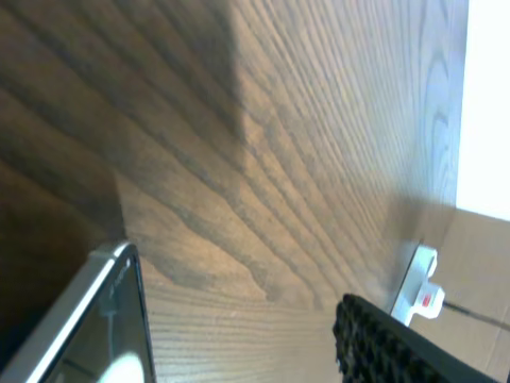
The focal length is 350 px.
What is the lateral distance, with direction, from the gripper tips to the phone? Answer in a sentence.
The sideways correction needed to align the end effector with the phone is 0.023m to the left.

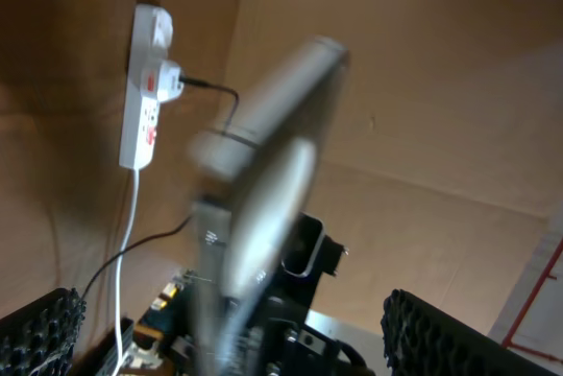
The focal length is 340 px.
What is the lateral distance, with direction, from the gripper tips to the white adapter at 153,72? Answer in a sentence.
The sideways correction needed to align the end effector with the white adapter at 153,72 is 0.095m to the left.

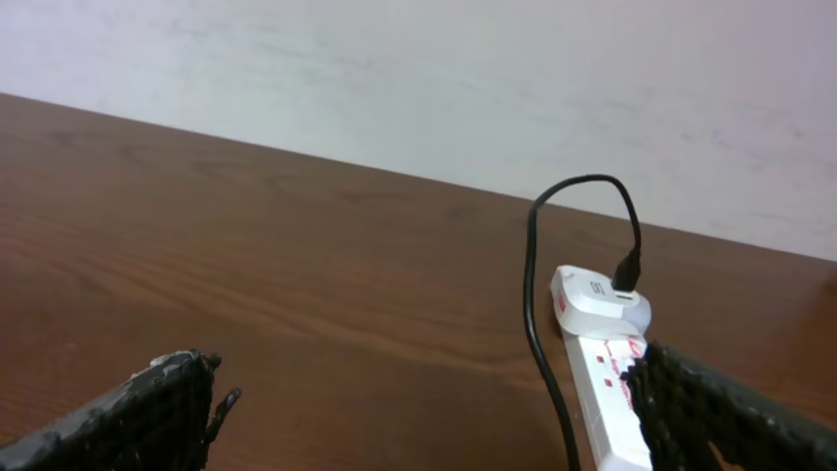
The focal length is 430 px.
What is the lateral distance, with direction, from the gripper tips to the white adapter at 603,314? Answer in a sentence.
The sideways correction needed to align the end effector with the white adapter at 603,314 is 0.145m to the right.

